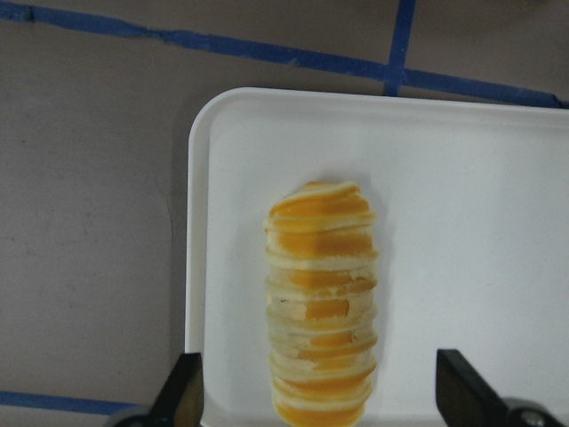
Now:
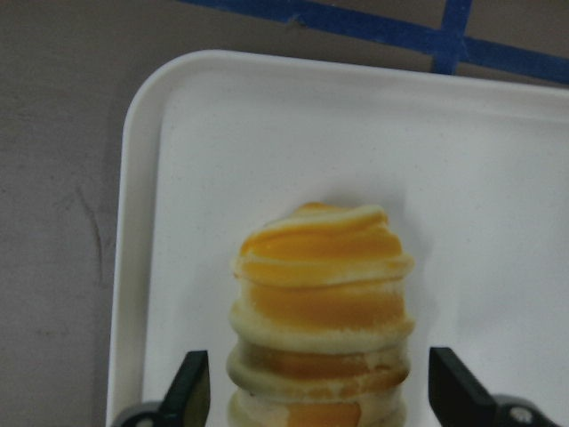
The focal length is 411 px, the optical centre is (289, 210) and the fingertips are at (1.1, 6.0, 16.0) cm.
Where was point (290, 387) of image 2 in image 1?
[306, 291]
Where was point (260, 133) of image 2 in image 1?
[275, 138]
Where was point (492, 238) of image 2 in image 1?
[427, 198]
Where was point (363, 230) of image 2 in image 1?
[345, 197]
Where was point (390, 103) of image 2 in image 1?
[358, 115]
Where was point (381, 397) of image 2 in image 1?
[361, 296]
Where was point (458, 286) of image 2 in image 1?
[406, 229]
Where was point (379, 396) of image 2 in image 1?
[359, 296]
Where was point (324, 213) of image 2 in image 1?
[321, 187]
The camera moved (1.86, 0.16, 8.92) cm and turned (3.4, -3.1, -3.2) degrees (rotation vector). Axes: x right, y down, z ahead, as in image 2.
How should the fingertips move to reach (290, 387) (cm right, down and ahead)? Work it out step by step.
Same point in image 1: (306, 291)
Lens distortion: small
With the camera's turn undone = (306, 291) rotated by (-3.4, 3.1, 3.2) degrees = (323, 318)
Disparity in y = 318 - 387 = -69 px
Pixels from centre = 318 - 210 = 108 px
Depth = (focal length × move down - pixels from centre × move ahead) / disparity = (411 × 0.16 - 108 × 8.92) / (-69) = (65.76 - 963.36) / (-69) = -897.6 / (-69) = 13.0 cm
Right of the camera = (x - centre x) × depth / focal length = (290 - 289) × 13.0 / 411 = 0.0 cm
Down from the camera = (y - centre y) × depth / focal length = (387 - 210) × 13.0 / 411 = 5.6 cm
Offset = (right, down, depth) - fingertips = (0.0, 5.6, 13.0) - (1.1, 6.0, 16.0) = (-1.1, -0.4, -3.0) cm
Is that point where the fingertips would close? maybe
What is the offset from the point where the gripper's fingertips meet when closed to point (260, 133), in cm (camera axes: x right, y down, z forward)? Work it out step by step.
Same point in image 1: (275, 138)
Lens distortion: small
With the camera's turn undone = (275, 138) rotated by (-3.4, 3.1, 3.2) degrees = (301, 163)
Disparity in x = 301 - 260 = 41 px
Pixels from centre = 301 - 289 = 12 px
Depth = (focal length × move right - pixels from centre × move ahead) / disparity = (411 × 1.86 - 12 × 8.92) / 41 = (764.46 - 107.04) / 41 = 657.42 / 41 = 16.0 cm
Right of the camera = (x - centre x) × depth / focal length = (260 - 289) × 16.0 / 411 = -1.1 cm
Down from the camera = (y - centre y) × depth / focal length = (133 - 210) × 16.0 / 411 = -3.0 cm
Offset = (right, down, depth) - fingertips = (-1.1, -3.0, 16.0) - (1.1, 6.0, 16.0) = (-2.2, -9.0, 0.0) cm
Is that point where the fingertips would close? no
